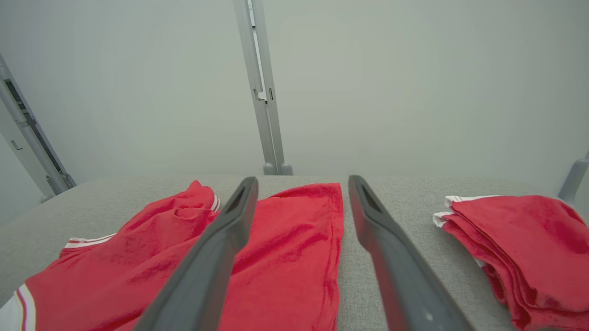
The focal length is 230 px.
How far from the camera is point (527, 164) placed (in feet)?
2.235

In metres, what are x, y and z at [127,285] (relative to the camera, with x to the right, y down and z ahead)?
(-0.179, 0.131, 0.239)

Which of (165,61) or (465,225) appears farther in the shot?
(165,61)

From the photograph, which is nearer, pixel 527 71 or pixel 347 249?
pixel 347 249

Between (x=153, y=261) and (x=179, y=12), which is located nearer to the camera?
(x=153, y=261)

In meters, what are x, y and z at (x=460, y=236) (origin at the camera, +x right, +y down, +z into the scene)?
(0.184, 0.078, 0.244)

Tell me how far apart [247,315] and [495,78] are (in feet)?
2.638

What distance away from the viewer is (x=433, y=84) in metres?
0.632

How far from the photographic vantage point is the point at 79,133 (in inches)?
37.20

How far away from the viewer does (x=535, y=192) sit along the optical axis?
36.7 centimetres

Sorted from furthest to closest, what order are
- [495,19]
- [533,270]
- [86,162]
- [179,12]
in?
1. [86,162]
2. [179,12]
3. [495,19]
4. [533,270]

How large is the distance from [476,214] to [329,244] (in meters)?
0.171

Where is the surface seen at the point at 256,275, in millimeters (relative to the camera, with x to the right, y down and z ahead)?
(-41, 121, 248)

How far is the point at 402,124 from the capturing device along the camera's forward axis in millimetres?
701

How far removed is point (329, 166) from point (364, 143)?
144mm

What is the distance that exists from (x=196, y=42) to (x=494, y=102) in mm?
900

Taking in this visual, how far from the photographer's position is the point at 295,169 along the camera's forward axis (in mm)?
848

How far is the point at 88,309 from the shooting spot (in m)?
0.224

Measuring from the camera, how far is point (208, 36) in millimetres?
685

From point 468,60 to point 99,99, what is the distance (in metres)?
1.251

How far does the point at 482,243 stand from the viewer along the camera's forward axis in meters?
0.221

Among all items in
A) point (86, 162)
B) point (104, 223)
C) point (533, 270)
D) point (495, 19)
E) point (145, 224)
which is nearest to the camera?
point (533, 270)

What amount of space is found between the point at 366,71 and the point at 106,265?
2.297 ft
